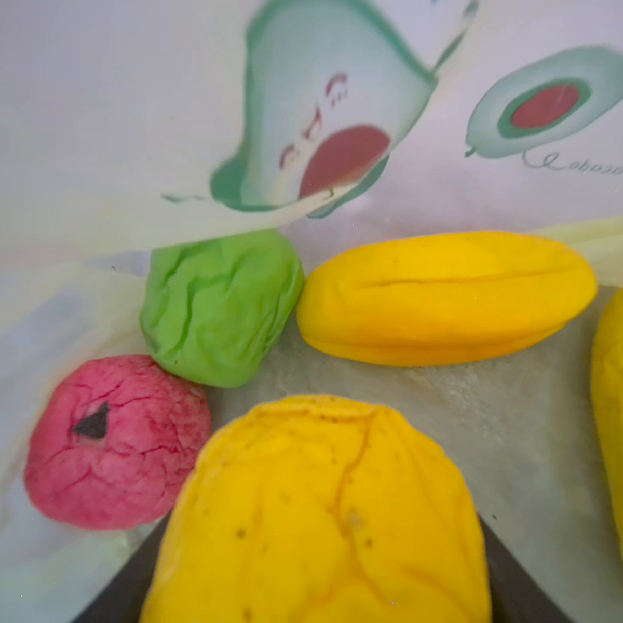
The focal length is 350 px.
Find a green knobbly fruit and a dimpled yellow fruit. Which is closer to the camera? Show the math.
Green knobbly fruit: pixel (225, 286), depth ≈ 13.4 cm
Dimpled yellow fruit: pixel (360, 500), depth ≈ 6.1 cm
Comparison: 6.1 < 13.4
Closer: dimpled yellow fruit
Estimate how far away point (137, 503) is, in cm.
12.8
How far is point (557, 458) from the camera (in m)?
0.154
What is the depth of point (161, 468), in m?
0.130
